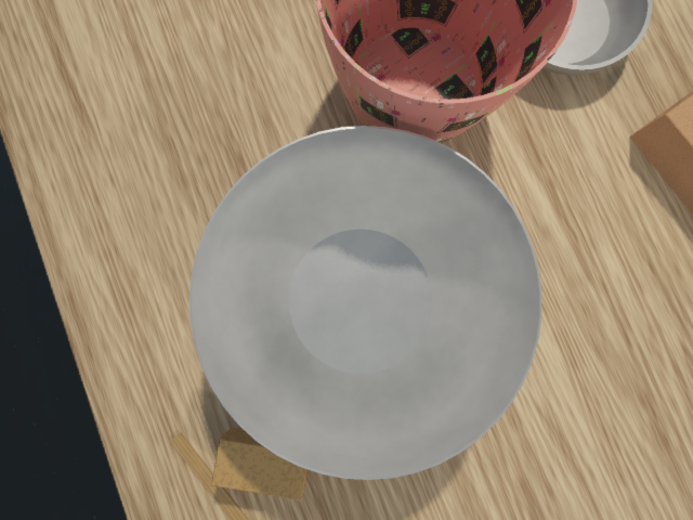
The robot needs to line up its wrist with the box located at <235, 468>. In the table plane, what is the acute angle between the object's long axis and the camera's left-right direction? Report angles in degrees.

9

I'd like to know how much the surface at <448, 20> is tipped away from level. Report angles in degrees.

77

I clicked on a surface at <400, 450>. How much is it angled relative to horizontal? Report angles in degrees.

75

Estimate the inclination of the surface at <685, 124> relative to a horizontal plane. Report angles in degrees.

0

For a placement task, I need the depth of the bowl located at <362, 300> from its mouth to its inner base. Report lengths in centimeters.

11.1

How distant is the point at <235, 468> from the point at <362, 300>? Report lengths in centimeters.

17.6

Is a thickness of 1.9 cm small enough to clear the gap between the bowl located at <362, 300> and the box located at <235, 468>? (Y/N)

Y

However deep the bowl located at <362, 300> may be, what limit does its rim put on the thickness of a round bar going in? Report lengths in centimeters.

23.8

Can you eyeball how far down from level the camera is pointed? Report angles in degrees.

83

